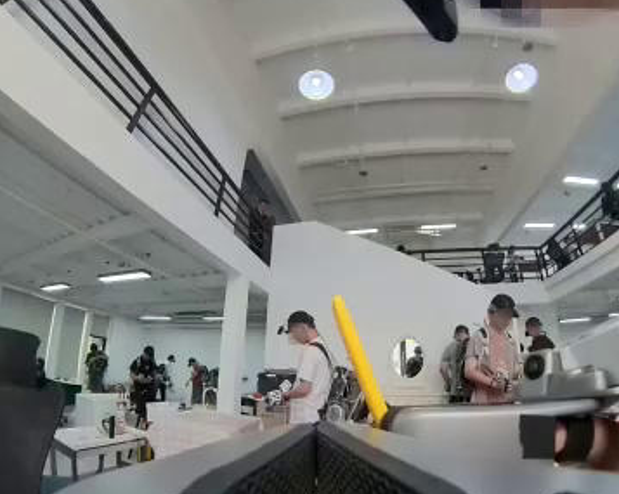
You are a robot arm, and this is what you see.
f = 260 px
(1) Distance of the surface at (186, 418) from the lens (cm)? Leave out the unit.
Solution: 156.4
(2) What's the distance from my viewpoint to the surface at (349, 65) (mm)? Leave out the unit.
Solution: 4630
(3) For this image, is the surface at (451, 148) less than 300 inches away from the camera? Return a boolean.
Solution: true
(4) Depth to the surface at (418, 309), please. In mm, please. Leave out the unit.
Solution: 3655
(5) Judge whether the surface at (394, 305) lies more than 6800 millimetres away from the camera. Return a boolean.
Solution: false
